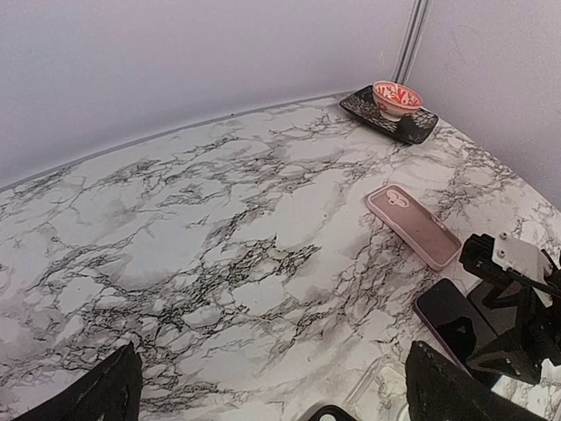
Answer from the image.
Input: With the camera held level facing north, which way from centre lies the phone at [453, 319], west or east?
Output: east
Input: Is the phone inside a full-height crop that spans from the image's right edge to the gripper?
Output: yes
